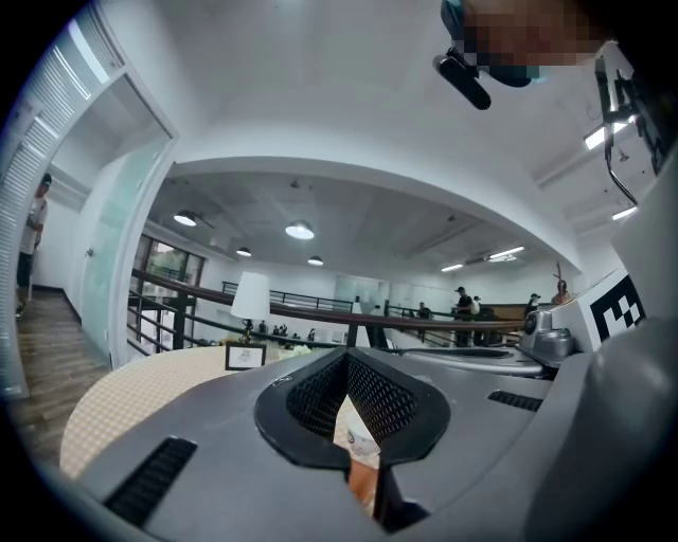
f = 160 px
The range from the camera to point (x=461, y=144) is 132.8 centimetres.
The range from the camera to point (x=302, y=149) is 112.4 centimetres.
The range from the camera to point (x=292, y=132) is 115.8 centimetres.
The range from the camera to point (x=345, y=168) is 119.0 centimetres.
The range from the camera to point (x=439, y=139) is 129.8 centimetres.
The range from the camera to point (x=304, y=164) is 117.8 centimetres.
